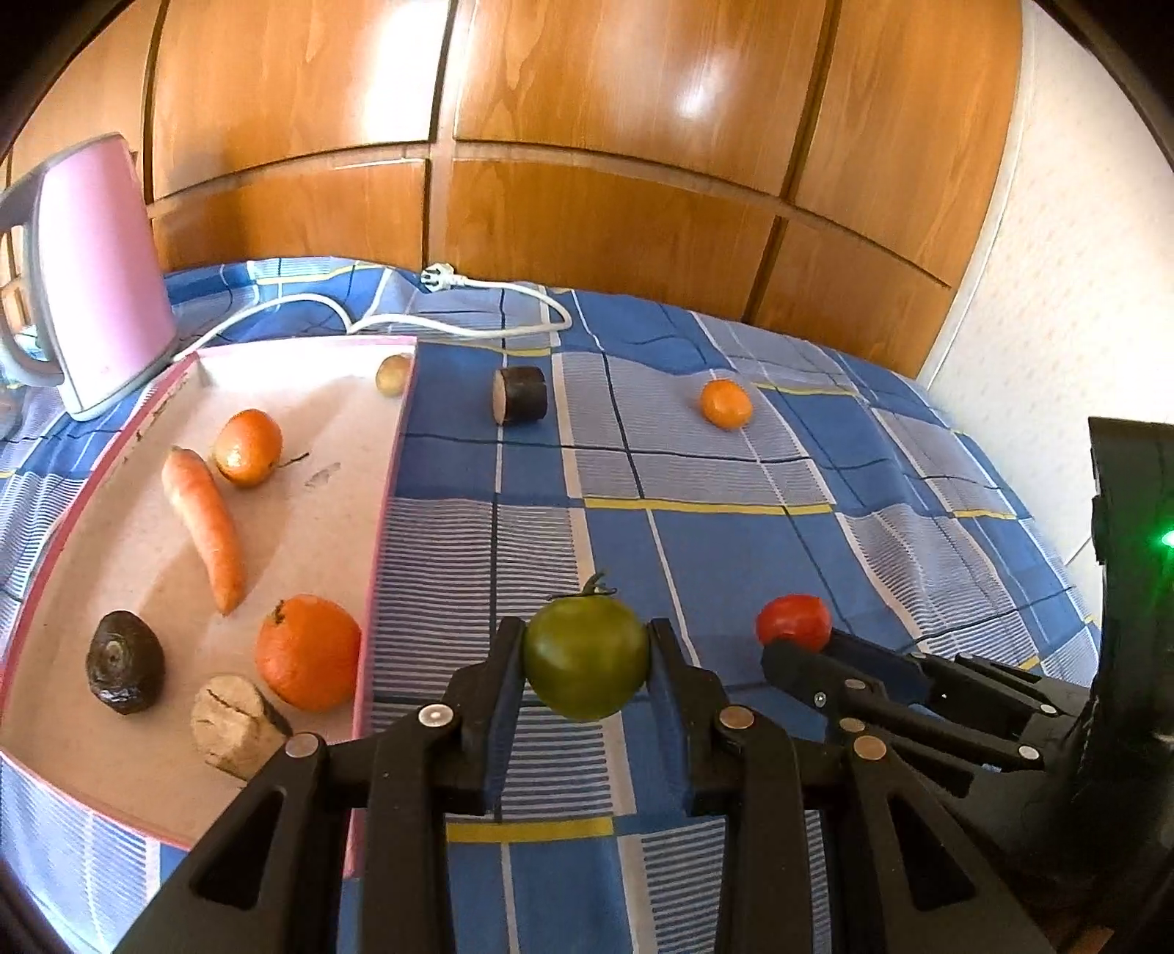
On a mirror-reversed display of this view, which side of the red tomato located at x=797, y=617 would the carrot show up on, right or left?
(A) left (B) right

B

If a sheet were pulled sideways across the picture so it covered the red tomato located at x=797, y=617 before the green tomato located at x=585, y=647, which side would it come from, left or right?
(A) right (B) left

A

Suppose the green tomato located at x=585, y=647 is rotated so it points at the carrot. Does it then point right or left in the camera's view?
(A) left (B) right

A

